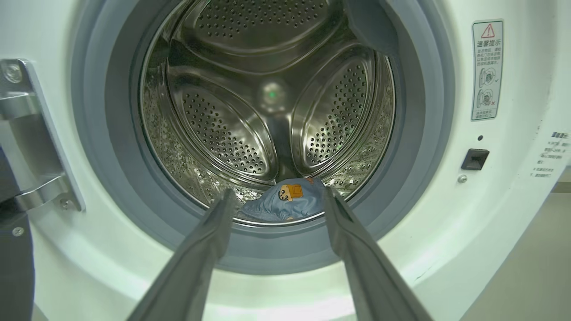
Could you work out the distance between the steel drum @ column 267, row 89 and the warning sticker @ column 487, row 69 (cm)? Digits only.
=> 38.3
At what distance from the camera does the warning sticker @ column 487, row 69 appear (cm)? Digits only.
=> 17.3
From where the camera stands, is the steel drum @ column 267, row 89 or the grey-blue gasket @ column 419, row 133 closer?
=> grey-blue gasket
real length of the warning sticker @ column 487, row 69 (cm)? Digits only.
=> 8.1
